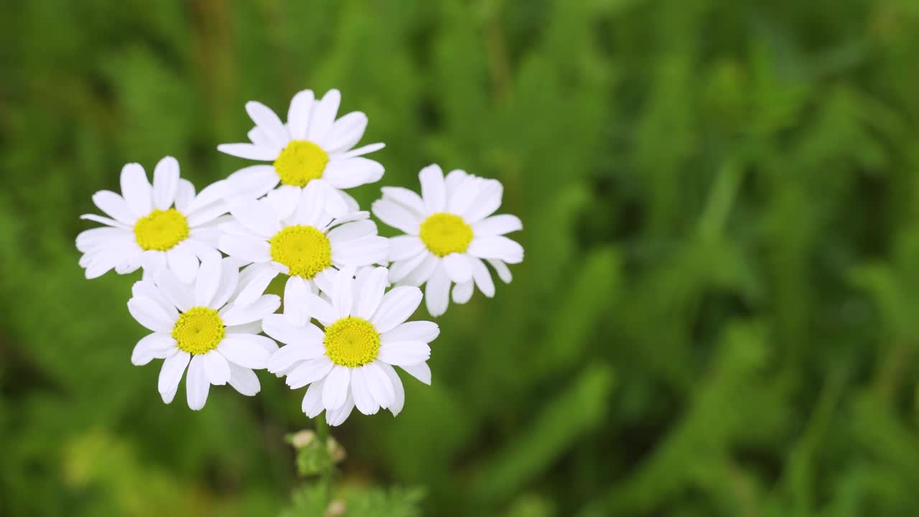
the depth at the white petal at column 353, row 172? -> 213 millimetres, roughly.
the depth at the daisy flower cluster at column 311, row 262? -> 208 millimetres, roughly.
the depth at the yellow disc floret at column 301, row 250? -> 208 millimetres, roughly.
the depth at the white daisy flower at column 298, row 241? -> 208 millimetres, roughly.
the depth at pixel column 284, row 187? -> 214 millimetres, roughly.
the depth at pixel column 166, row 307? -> 206 millimetres, roughly.
